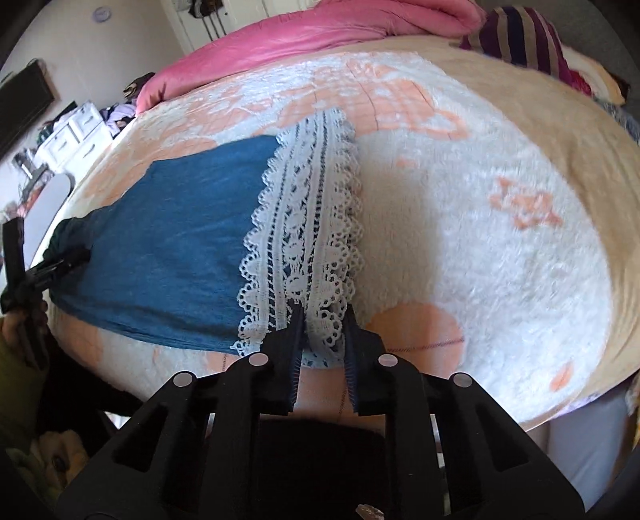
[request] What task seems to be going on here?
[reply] folding or handling fabric on a bed
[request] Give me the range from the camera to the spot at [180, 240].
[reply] Its depth is about 185 millimeters.
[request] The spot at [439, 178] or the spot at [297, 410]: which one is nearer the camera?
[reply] The spot at [297, 410] is closest.
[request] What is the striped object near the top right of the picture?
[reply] a pillow or cushion
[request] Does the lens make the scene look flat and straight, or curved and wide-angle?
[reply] curved and wide-angle
